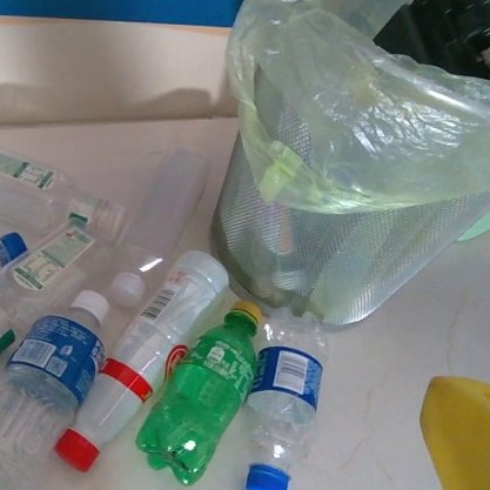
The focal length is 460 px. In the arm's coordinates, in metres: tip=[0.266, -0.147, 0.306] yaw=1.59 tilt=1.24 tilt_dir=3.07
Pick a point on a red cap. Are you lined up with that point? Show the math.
Red cap: at (78, 450)
Going straight down, the gripper lands: below the picture
Error right in the picture: about -0.019 m
Error up in the picture: about 0.078 m
Picture right, in the arm's axes = (cos(yaw), sin(yaw)) = (cos(1.59), sin(1.59)) = (-0.019, 1.000)
Picture up, in the arm's axes = (-sin(yaw), cos(yaw)) = (-1.000, -0.019)
Move = error right * picture right + error up * picture up = -0.019 * (-0.019, 1.000) + 0.078 * (-1.000, -0.019) = (-0.078, -0.020) m
Target = tip + move = (0.266, -0.147) + (-0.078, -0.020) = (0.188, -0.167) m
Length of the move = sqrt((-0.078)^2 + (-0.020)^2) = 0.081 m
Lined up (within 0.02 m)? 0.081 >= 0.02, so no
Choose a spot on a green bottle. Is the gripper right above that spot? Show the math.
Green bottle: at (205, 401)
Going straight down, the gripper lands: below the picture
Error right in the picture: about 0.067 m
Error up in the picture: about 0.112 m
Picture right, in the arm's axes = (cos(yaw), sin(yaw)) = (cos(1.59), sin(1.59)) = (-0.019, 1.000)
Picture up, in the arm's axes = (-sin(yaw), cos(yaw)) = (-1.000, -0.019)
Move = error right * picture right + error up * picture up = 0.067 * (-0.019, 1.000) + 0.112 * (-1.000, -0.019) = (-0.113, 0.065) m
Target = tip + move = (0.266, -0.147) + (-0.113, 0.065) = (0.153, -0.082) m
Length of the move = sqrt((-0.113)^2 + 0.065^2) = 0.130 m
Lined up (within 0.02 m)? 0.130 >= 0.02, so no
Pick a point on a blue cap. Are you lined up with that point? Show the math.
Blue cap: at (268, 484)
Going straight down, the gripper lands: below the picture
Error right in the picture: about 0.119 m
Error up in the picture: about 0.064 m
Picture right, in the arm's axes = (cos(yaw), sin(yaw)) = (cos(1.59), sin(1.59)) = (-0.019, 1.000)
Picture up, in the arm's axes = (-sin(yaw), cos(yaw)) = (-1.000, -0.019)
Move = error right * picture right + error up * picture up = 0.119 * (-0.019, 1.000) + 0.064 * (-1.000, -0.019) = (-0.066, 0.118) m
Target = tip + move = (0.266, -0.147) + (-0.066, 0.118) = (0.200, -0.029) m
Length of the move = sqrt((-0.066)^2 + 0.118^2) = 0.135 m
Lined up (within 0.02 m)? 0.135 >= 0.02, so no
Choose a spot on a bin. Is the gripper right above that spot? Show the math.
Bin: at (376, 186)
Going straight down, the gripper lands: below the picture
Error right in the picture: about 0.146 m
Error up in the picture: about 0.196 m
Picture right, in the arm's axes = (cos(yaw), sin(yaw)) = (cos(1.59), sin(1.59)) = (-0.019, 1.000)
Picture up, in the arm's axes = (-sin(yaw), cos(yaw)) = (-1.000, -0.019)
Move = error right * picture right + error up * picture up = 0.146 * (-0.019, 1.000) + 0.196 * (-1.000, -0.019) = (-0.199, 0.142) m
Target = tip + move = (0.266, -0.147) + (-0.199, 0.142) = (0.067, -0.005) m
Length of the move = sqrt((-0.199)^2 + 0.142^2) = 0.244 m
Lined up (within 0.02 m)? 0.244 >= 0.02, so no
